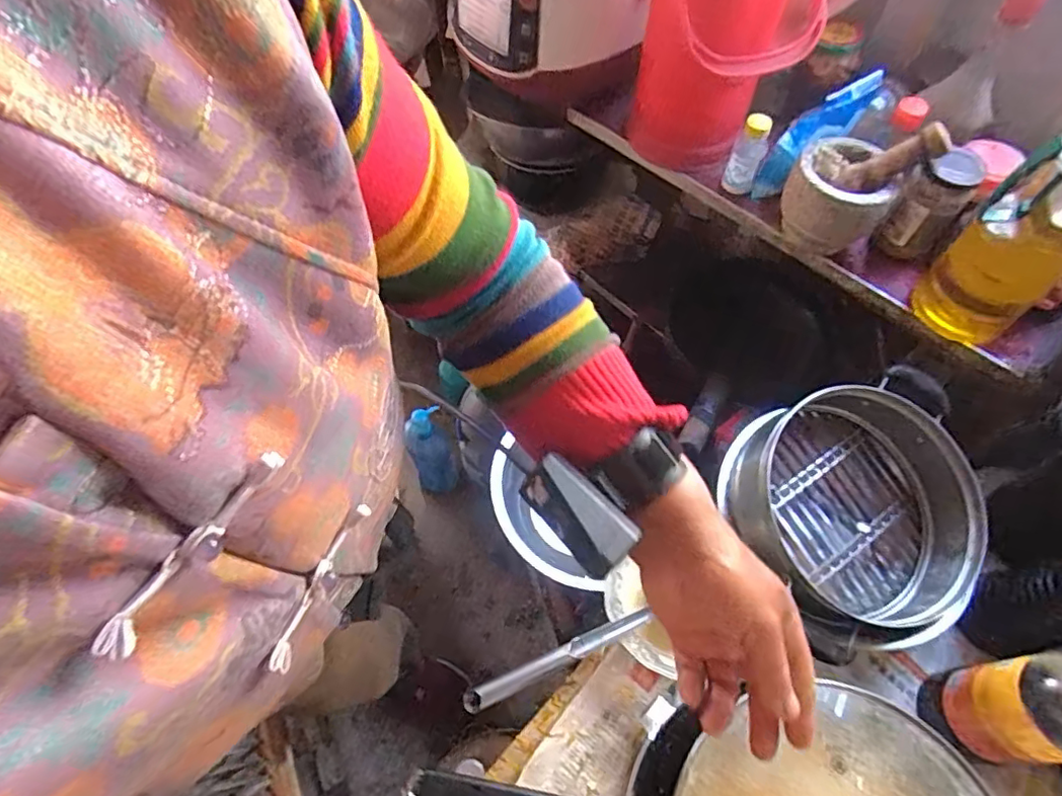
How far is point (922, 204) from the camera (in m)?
0.641
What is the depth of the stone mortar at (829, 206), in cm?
70.5
